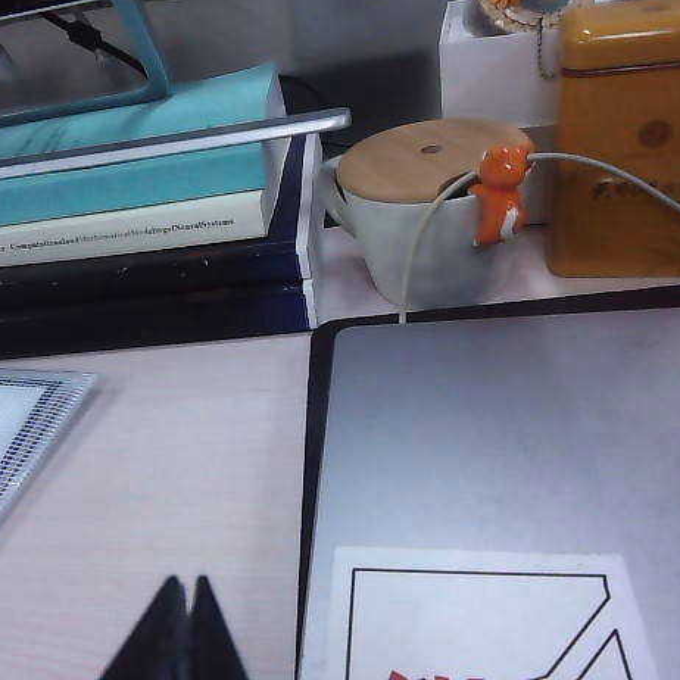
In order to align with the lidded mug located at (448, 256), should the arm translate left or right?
Right.
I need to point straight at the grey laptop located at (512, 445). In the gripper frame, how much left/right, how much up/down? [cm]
10.4 centimetres right, 9.1 centimetres down.
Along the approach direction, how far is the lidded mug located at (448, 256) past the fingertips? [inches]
~10.1 inches.
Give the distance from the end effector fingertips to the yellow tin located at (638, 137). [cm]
~33.0 centimetres.
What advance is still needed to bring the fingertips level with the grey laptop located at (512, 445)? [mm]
~134 millimetres.
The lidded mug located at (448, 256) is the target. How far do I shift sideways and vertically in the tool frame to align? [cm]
10.4 centimetres right, 7.1 centimetres down.
